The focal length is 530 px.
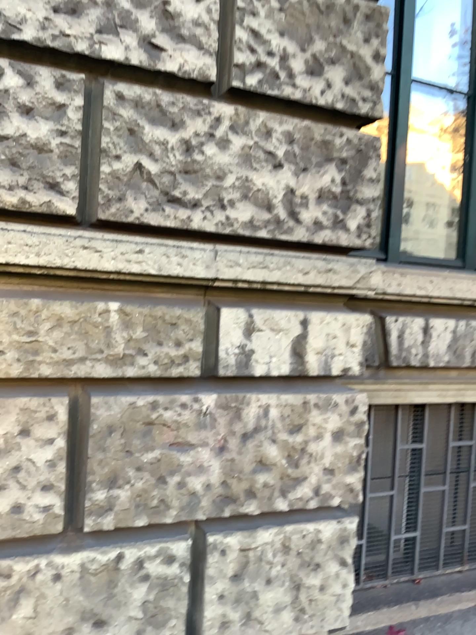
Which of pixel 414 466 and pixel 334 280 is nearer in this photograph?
pixel 334 280

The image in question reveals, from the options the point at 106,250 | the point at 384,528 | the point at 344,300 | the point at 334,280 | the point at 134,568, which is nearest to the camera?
the point at 106,250

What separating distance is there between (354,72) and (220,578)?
1964mm

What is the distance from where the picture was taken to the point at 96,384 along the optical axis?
5.69ft

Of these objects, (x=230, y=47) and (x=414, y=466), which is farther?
(x=414, y=466)

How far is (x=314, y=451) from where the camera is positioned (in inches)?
80.7

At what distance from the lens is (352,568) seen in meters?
2.56

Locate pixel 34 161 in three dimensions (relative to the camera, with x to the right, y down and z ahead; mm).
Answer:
(-619, -457, 1622)

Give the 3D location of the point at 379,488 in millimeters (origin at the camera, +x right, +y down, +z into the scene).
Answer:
(756, 946, 2818)

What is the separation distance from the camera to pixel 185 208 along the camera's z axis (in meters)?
1.82

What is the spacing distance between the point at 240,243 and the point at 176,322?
0.37m

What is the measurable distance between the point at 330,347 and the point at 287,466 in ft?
1.58

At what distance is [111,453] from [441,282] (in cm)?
172

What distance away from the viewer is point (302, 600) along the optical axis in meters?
2.06

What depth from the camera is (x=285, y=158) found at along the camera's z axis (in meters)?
1.96

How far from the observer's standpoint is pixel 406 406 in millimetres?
2832

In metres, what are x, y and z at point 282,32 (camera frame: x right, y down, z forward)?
(0.17, -1.01, 1.93)

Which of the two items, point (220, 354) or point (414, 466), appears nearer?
point (220, 354)

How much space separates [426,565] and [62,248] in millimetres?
2604

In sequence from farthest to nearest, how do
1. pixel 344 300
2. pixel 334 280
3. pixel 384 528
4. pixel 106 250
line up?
pixel 384 528 → pixel 344 300 → pixel 334 280 → pixel 106 250

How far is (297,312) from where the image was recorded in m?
2.02

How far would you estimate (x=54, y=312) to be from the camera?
1653 mm

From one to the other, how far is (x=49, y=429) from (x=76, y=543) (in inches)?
15.5
